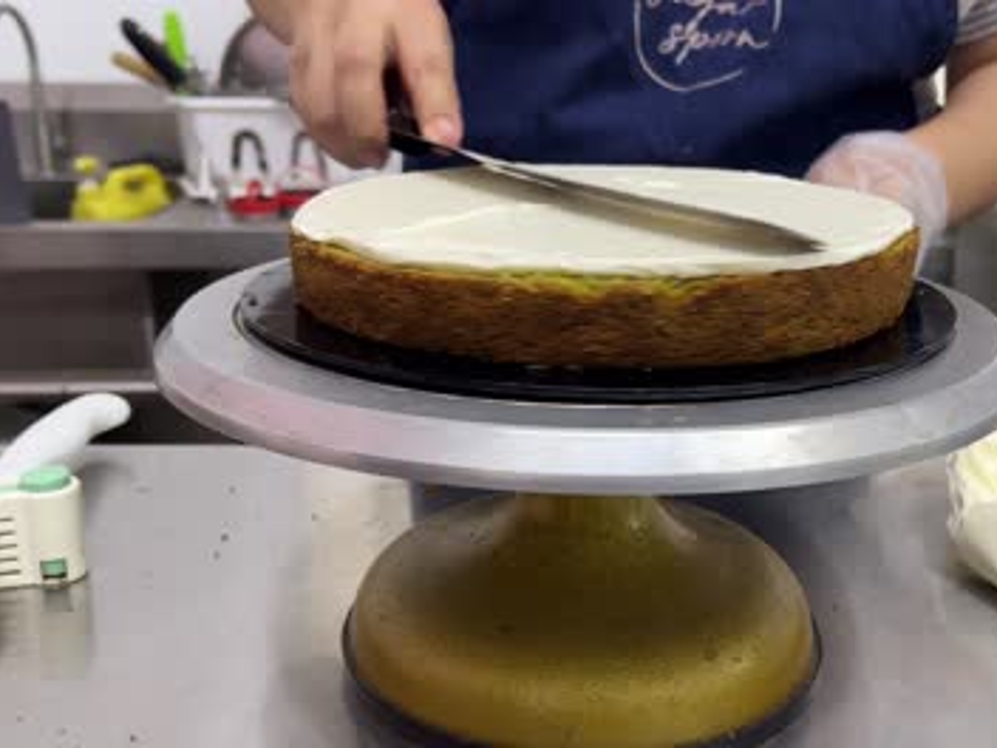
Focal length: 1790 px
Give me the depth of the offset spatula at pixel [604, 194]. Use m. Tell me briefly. About 0.674m from the camera.
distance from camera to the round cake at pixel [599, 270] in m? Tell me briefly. About 0.584m.
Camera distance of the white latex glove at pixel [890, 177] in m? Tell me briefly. Close to 0.856m.
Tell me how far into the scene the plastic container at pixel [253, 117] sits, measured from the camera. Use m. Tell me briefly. Estimated at 1.558m.
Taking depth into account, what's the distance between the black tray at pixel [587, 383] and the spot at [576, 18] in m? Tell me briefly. Roughly 0.416m in a straight line.
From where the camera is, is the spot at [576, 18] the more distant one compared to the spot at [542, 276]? Yes
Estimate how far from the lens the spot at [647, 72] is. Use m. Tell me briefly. That's 0.946m.
